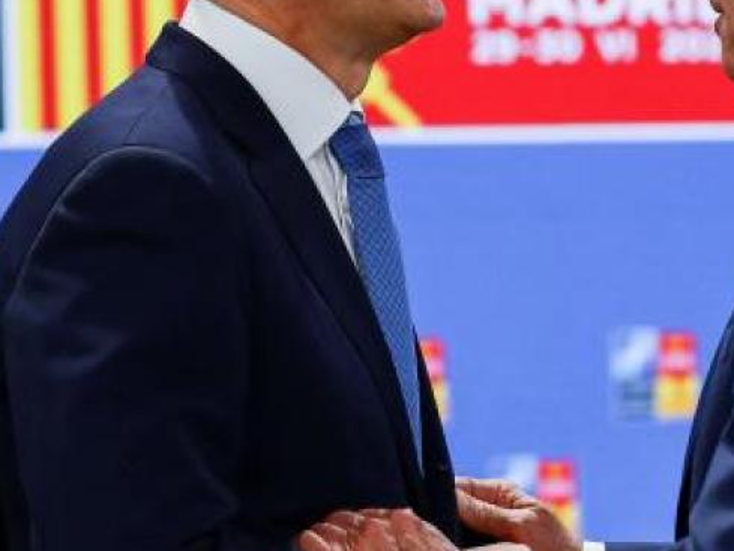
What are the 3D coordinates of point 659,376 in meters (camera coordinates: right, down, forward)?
(0.53, 0.18, 9.88)

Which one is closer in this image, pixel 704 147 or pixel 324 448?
pixel 324 448

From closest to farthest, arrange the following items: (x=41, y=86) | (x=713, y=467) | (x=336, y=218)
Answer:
(x=713, y=467) < (x=336, y=218) < (x=41, y=86)

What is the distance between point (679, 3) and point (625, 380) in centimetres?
69

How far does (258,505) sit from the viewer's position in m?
4.44

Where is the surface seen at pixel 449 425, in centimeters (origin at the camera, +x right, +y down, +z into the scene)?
(15, 27, 972)

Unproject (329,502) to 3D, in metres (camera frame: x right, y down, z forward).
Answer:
(-0.03, 0.19, 4.46)

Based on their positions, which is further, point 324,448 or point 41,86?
point 41,86

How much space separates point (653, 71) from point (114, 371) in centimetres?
570

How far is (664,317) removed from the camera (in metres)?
9.89

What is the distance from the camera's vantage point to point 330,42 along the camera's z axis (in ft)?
16.1

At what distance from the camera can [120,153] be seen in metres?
4.34

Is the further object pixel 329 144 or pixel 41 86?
pixel 41 86

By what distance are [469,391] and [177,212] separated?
5472 mm

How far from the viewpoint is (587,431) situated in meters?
9.85

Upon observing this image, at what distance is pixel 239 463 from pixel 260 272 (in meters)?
0.16

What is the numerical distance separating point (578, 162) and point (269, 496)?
5.44 meters

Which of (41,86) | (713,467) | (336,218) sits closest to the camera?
(713,467)

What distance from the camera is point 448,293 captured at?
974cm

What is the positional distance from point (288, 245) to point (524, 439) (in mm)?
5302

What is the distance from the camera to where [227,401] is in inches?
168

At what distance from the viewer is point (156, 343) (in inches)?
166

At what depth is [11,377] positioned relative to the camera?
4.38 m
